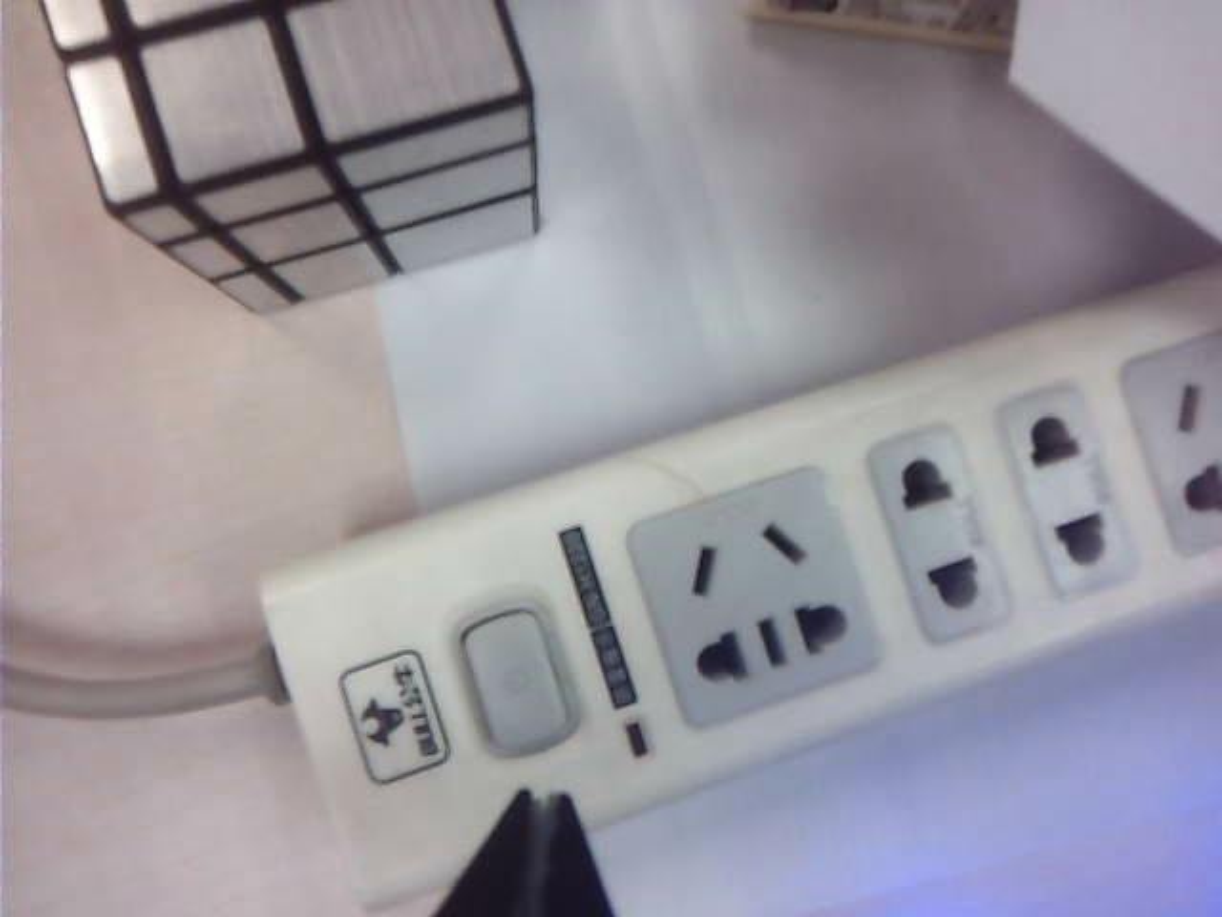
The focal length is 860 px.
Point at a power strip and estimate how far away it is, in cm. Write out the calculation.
Pixel: (617, 631)
Endpoints: (733, 418), (841, 733)
Size in pixels = √((841 - 733)² + (733 - 418)²) = 333 px
Real size ≈ 5.4 cm
Depth = focal length × real size / size in pixels = 860 × 5.4 / 333 = 13.9 cm
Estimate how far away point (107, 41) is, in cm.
11.2
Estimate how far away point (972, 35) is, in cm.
17.9
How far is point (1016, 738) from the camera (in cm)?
17.8
